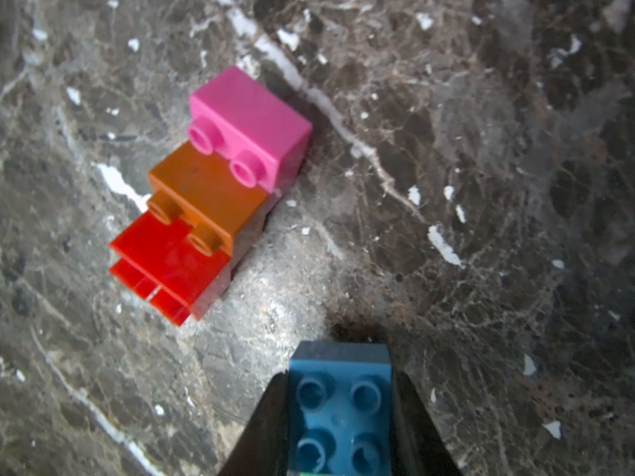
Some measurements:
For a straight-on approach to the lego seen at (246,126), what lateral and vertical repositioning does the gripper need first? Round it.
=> Left: 3 cm; up: 7 cm.
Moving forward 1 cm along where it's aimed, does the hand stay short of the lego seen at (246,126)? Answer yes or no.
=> Yes.
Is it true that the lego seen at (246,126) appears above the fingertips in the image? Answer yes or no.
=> Yes.
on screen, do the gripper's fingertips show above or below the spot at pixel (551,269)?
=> Below.
